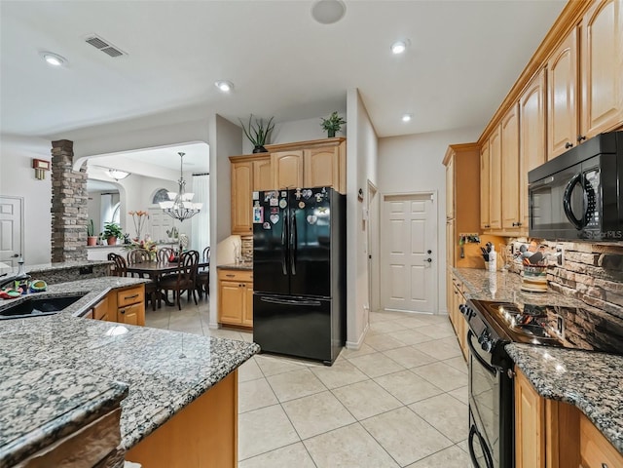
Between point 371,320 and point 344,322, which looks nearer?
point 344,322

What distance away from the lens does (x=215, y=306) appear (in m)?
4.04

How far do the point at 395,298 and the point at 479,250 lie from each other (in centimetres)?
173

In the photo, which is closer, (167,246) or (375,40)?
(375,40)

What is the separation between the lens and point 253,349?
1161 millimetres

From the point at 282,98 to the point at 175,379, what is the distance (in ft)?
10.9

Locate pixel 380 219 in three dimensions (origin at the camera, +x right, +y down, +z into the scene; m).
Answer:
(1.14, -0.24, 4.93)

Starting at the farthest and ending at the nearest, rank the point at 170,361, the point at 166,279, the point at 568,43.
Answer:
the point at 166,279 → the point at 568,43 → the point at 170,361

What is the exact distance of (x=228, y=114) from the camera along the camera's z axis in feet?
13.1

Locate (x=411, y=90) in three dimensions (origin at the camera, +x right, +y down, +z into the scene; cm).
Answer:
(110, -159, 327)

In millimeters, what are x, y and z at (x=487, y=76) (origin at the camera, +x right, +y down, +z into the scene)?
(1783, -1595, 3006)

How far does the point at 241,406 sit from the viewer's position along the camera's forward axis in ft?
7.57

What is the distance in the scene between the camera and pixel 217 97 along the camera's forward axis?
350 cm

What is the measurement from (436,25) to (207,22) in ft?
5.73

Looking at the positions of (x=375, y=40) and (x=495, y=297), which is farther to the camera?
(x=375, y=40)

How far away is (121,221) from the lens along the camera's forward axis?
7898 millimetres

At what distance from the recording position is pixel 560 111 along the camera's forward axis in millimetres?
1748

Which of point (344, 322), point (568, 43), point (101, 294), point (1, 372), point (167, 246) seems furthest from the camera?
point (167, 246)

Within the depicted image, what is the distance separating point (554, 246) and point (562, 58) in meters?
1.41

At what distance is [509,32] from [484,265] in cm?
236

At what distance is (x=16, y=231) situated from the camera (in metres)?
4.84

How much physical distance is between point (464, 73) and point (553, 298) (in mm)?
2246

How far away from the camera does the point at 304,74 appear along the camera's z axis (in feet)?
9.79
